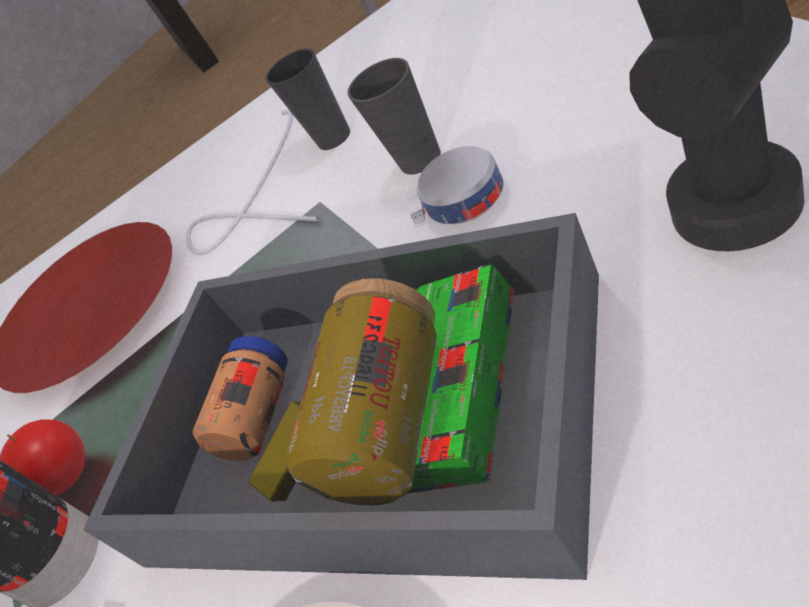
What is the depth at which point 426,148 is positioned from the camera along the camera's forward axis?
0.833 m

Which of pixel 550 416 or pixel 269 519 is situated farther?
pixel 269 519

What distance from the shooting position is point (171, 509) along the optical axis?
2.207 ft

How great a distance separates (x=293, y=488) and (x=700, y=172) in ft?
1.341

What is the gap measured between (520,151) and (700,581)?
1.559 feet

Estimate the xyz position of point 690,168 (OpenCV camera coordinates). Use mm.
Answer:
(221, -104, 590)

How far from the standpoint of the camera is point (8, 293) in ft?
3.580

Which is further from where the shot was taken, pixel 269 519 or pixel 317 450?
pixel 269 519

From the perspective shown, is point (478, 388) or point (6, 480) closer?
point (478, 388)

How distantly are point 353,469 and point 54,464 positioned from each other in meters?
0.381

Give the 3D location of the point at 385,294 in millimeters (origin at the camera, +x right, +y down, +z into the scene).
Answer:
(-14, -7, 550)

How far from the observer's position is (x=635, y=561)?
483 mm

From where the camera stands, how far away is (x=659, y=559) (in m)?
0.478

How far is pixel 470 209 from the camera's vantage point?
2.455 feet

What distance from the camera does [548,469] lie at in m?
0.464

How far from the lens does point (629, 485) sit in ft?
1.696

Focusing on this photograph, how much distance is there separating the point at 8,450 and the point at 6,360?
0.257 metres
